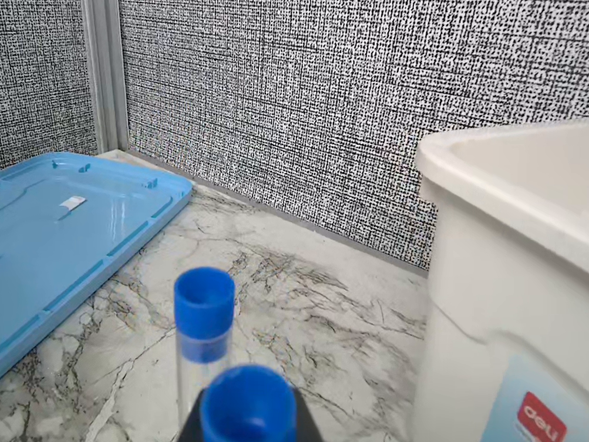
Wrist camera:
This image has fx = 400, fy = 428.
Guess how far point (144, 217) is from the lens. In meters, please. Digits only. 0.427
Give me the range from the camera to point (47, 201). In meters, please. Digits only. 0.434
how far away is point (251, 82) from the camera in this shot
In meters, please. Digits only. 0.496
